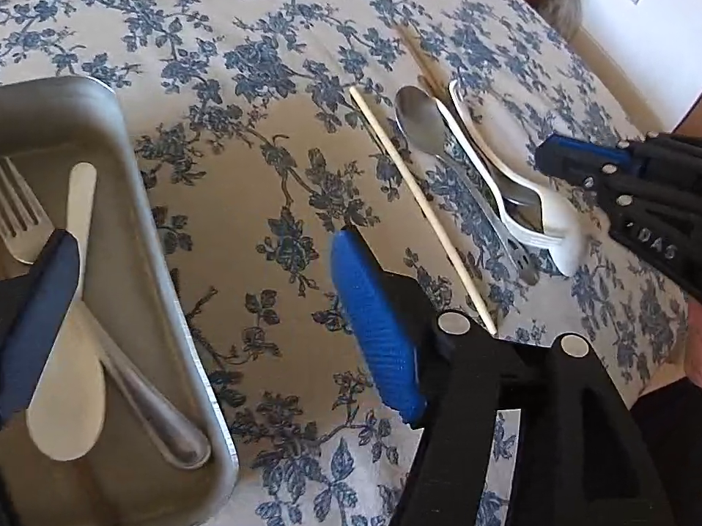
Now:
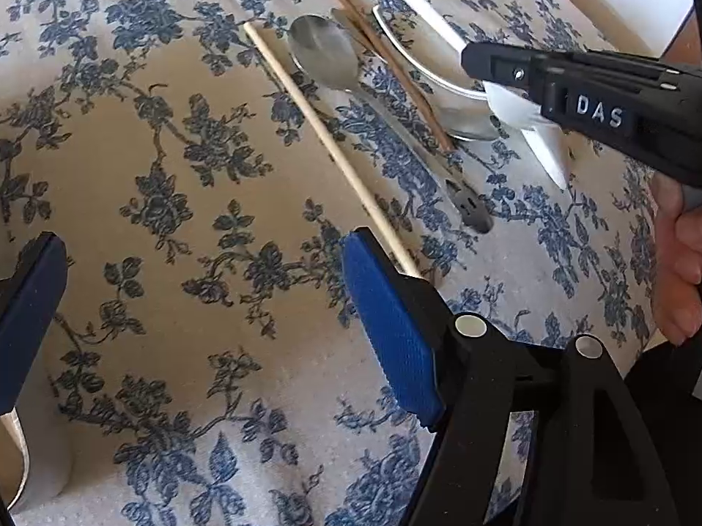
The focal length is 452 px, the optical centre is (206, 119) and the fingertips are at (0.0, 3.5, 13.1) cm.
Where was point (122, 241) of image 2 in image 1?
[259, 275]
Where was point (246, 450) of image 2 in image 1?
[361, 452]
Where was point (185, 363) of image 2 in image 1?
[314, 381]
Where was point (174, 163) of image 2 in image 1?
[300, 209]
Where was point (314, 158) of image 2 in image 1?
[411, 213]
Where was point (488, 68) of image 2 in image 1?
[560, 168]
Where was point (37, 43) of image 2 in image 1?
[159, 78]
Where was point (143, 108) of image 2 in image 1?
[270, 156]
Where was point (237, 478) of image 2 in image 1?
[352, 475]
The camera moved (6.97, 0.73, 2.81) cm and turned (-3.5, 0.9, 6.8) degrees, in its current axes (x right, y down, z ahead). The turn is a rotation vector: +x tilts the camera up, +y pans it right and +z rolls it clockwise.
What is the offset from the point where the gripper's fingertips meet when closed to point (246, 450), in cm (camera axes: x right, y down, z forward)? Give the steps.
Match in image 1: (361, 452)
Lens distortion: too large to triangulate
Depth by eye: about 13.7 cm
Right of the camera: about 1.5 cm
Down from the camera: about 12.6 cm
From the fingertips = (right, down, depth) - fingertips = (1.5, 12.6, 13.7) - (0.0, 3.5, 13.1) = (1.5, 9.1, 0.6) cm
Between the fingers? no
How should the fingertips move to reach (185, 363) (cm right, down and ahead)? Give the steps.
Match in image 1: (314, 381)
Lens distortion: too large to triangulate
Depth by eye: about 16.1 cm
Right of the camera: about -0.9 cm
Down from the camera: about 9.7 cm
From the fingertips = (right, down, depth) - fingertips = (-0.9, 9.7, 16.1) - (0.0, 3.5, 13.1) = (-0.9, 6.2, 3.0) cm
Between the fingers? no
